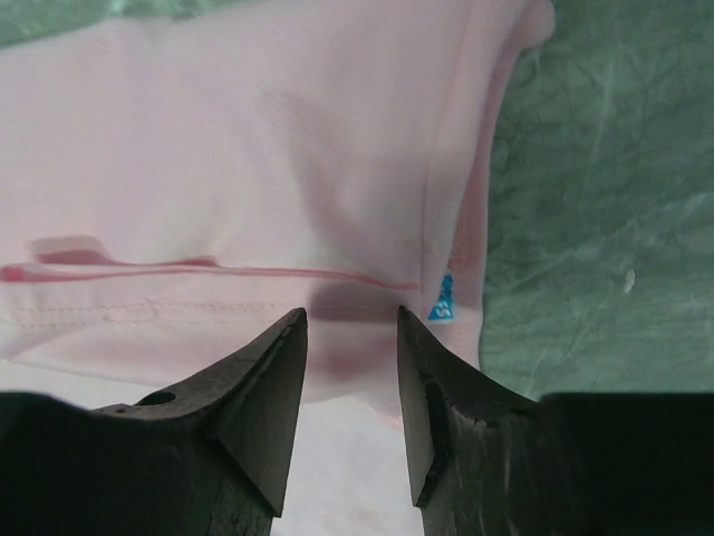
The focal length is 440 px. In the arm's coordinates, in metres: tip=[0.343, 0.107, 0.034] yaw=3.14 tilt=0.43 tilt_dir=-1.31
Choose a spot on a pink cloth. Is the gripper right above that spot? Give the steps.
Pink cloth: at (216, 172)
Where the gripper would land: (354, 306)
Error right in the image ~ -0.042 m
Error up in the image ~ 0.048 m
Image right, in the arm's axes = (cos(yaw), sin(yaw)) = (cos(3.14), sin(3.14)) = (-1.000, 0.002)
Image up, in the arm's axes = (-sin(yaw), cos(yaw)) = (-0.002, -1.000)
Move = error right * image right + error up * image up = -0.042 * (-1.000, 0.002) + 0.048 * (-0.002, -1.000) = (0.042, -0.048) m
New position = tip + move = (0.343, 0.107) + (0.042, -0.048) = (0.385, 0.059) m
Distance to move = sqrt(0.042**2 + (-0.048)**2) = 0.064 m
Lined up (within 0.02 m)? 0.064 >= 0.02, so no
